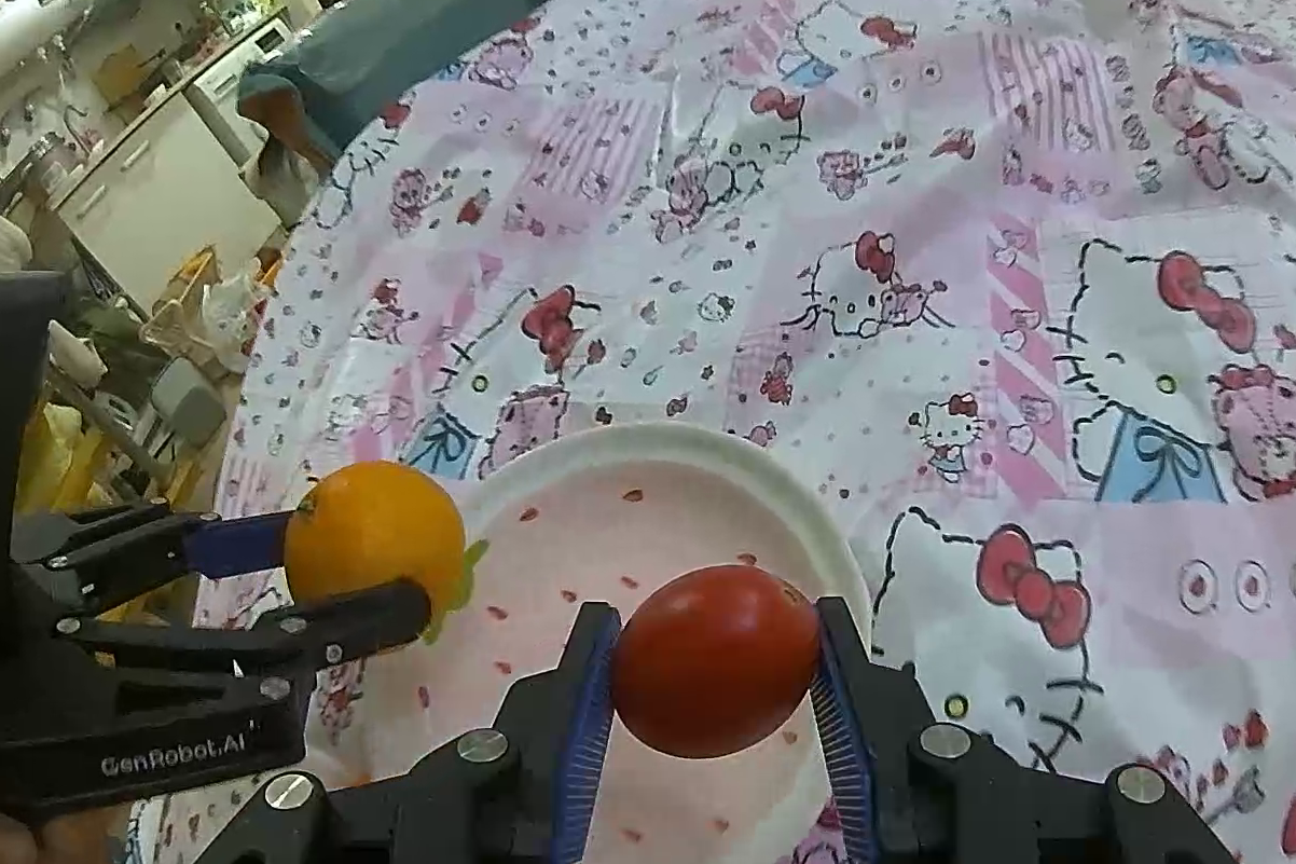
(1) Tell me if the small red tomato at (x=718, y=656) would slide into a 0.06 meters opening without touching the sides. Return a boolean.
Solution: True
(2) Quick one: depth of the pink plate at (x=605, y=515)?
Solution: 0.278 meters.
